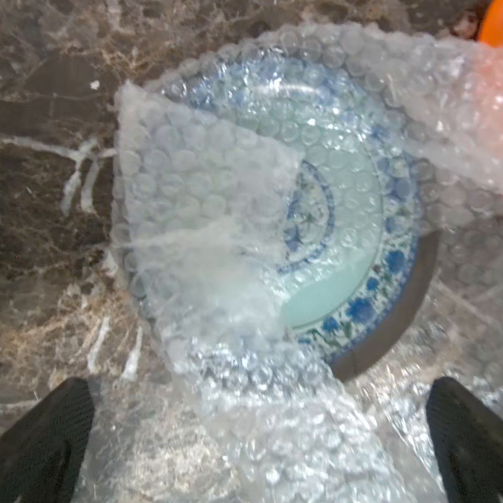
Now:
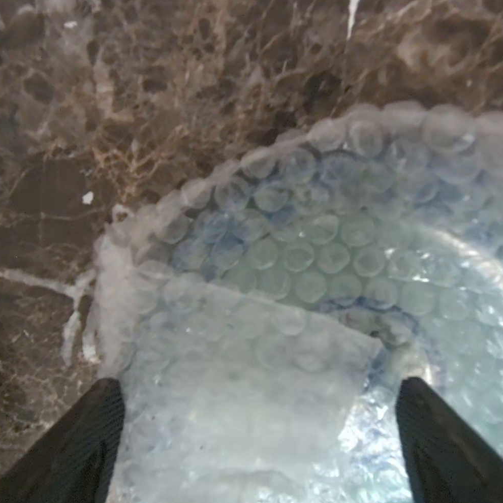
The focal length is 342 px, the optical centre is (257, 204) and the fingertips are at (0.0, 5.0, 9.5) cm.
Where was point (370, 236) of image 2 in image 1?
[290, 114]
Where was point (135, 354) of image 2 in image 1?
[145, 157]
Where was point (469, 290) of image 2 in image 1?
[344, 150]
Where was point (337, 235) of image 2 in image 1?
[271, 113]
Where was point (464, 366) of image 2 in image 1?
[342, 194]
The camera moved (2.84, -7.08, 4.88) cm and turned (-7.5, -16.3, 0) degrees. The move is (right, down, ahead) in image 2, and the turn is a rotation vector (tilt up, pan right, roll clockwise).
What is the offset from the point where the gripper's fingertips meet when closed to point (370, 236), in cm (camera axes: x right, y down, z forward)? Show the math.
Same point in image 1: (290, 114)
Lens distortion: small
Without the rotation = (290, 114) rotated by (7.5, 16.3, 0) degrees = (398, 55)
Parallax in y = 55 - 236 = -181 px
Pixels from centre = 55 - 204 = -149 px
Depth = (focal length * move down - pixels from centre * move ahead) / parallax = (342 * (-7.08) - (-149) * 4.88) / (-181) = (-2421.36 - (-727.12)) / (-181) = -1694.24 / (-181) = 9.4 cm
Right of the camera = (x - centre x) * depth / focal length = (370 - 257) * 9.4 / 342 = 3.1 cm
Down from the camera = (y - centre y) * depth / focal length = (236 - 204) * 9.4 / 342 = 0.9 cm
From the fingertips = (right, down, depth) - fingertips = (3.1, 0.9, 9.4) - (0.0, 5.0, 9.5) = (3.1, -4.1, -0.1) cm
Between the fingers? no
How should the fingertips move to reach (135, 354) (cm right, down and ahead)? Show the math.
Same point in image 1: (145, 157)
Lens distortion: small
Without the rotation = (145, 157) rotated by (7.5, 16.3, 0) degrees = (245, 114)
Parallax in y = 114 - 354 = -240 px
Pixels from centre = 114 - 204 = -90 px
Depth = (focal length * move down - pixels from centre * move ahead) / parallax = (342 * (-7.08) - (-90) * 4.88) / (-240) = (-2421.36 - (-439.2)) / (-240) = -1982.16 / (-240) = 8.3 cm
Right of the camera ≈ -2.9 cm
Down from the camera ≈ 3.4 cm
From the fingertips = (right, down, depth) - fingertips = (-2.9, 3.4, 8.3) - (0.0, 5.0, 9.5) = (-2.9, -1.6, -1.2) cm
Between the fingers? no
